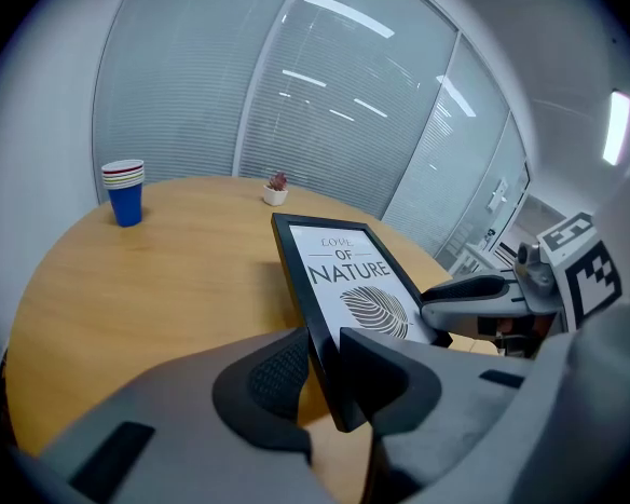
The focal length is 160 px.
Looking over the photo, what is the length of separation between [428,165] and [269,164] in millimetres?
1194

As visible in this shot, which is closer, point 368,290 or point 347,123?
point 368,290

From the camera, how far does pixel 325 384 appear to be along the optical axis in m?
0.093

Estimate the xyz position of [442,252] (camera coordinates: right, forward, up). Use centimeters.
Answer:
(164.5, 175.2, -0.3)

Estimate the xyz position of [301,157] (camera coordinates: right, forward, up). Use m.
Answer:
(-0.084, 0.876, 0.559)

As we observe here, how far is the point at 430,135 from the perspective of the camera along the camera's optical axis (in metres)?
0.879

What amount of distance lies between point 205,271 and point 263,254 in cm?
9.5

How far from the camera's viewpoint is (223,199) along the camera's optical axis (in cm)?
39.8

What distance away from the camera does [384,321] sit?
0.138m

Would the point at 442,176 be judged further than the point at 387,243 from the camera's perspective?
Yes

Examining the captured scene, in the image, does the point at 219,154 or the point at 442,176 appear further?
the point at 442,176

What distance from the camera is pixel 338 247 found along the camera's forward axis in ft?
0.600

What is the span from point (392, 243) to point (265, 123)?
0.873 meters

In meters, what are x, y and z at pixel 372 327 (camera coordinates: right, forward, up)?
(0.049, 0.129, -0.066)

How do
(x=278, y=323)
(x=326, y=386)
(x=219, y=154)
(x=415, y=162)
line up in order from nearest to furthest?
(x=326, y=386) < (x=278, y=323) < (x=219, y=154) < (x=415, y=162)

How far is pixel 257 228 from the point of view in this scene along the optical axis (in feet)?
1.073

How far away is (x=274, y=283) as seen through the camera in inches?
8.72

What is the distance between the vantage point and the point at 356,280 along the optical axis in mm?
164

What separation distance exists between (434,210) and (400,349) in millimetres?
1733

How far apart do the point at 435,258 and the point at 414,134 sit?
5.104 feet

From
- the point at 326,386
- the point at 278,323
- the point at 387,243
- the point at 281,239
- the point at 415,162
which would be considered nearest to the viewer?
the point at 326,386

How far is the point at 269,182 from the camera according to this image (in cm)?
65.9

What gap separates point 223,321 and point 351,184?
3.570 feet
